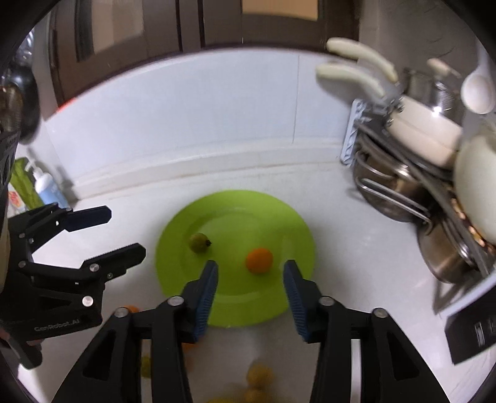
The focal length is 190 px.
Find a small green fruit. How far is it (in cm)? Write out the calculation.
Pixel: (198, 242)
Edge pixels: (191, 236), (207, 250)
Size in pixels = sqrt((207 - 191)^2 + (250 - 236)^2) = 21 px
Real size: about 2.8 cm
Depth = focal length * real size / size in pixels = 190 * 2.8 / 21 = 25.3 cm
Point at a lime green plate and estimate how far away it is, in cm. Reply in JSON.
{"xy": [235, 309], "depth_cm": 19.8}
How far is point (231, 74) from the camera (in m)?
0.268
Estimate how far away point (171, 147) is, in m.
0.354
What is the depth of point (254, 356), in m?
0.169
